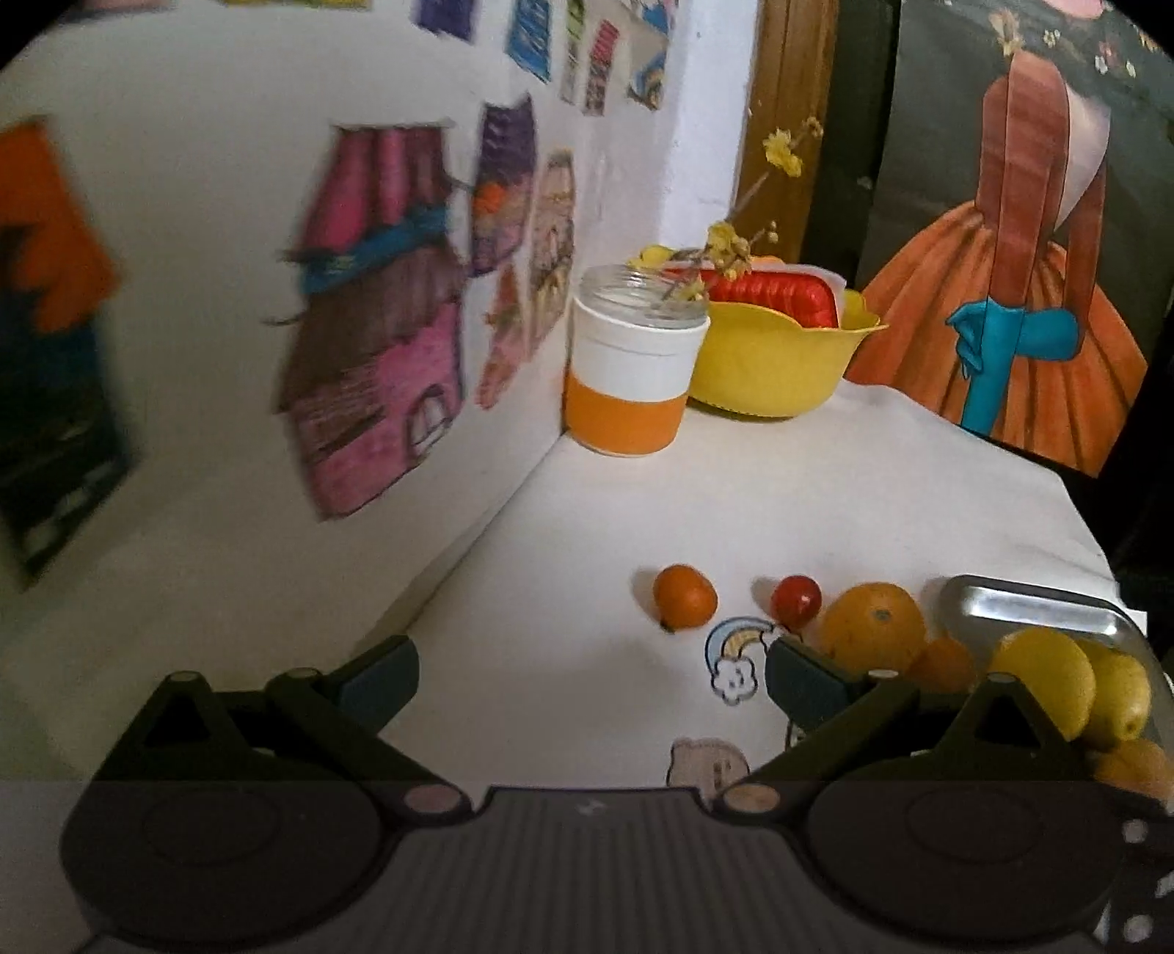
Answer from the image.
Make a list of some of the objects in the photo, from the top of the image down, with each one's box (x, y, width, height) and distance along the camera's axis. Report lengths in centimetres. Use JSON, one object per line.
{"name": "pink paper house drawing", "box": [277, 127, 190, 392], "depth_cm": 14.2}
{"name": "yellow flower", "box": [763, 129, 30, 39], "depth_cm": 28.5}
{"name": "yellow flower", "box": [705, 221, 33, 34], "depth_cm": 29.9}
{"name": "yellow flower", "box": [627, 245, 47, 24], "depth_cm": 44.3}
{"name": "white and orange jar", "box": [565, 266, 145, 190], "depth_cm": 29.3}
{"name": "yellow plastic bowl", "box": [689, 291, 197, 127], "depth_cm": 35.1}
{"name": "orange fruit", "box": [653, 564, 65, 66], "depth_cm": 22.2}
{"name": "red cherry tomato", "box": [770, 575, 52, 58], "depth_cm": 23.4}
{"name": "silver metal tray", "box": [936, 575, 238, 182], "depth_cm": 25.0}
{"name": "orange fruit", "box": [816, 583, 111, 92], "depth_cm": 19.9}
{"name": "orange fruit", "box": [905, 636, 72, 57], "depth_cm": 19.5}

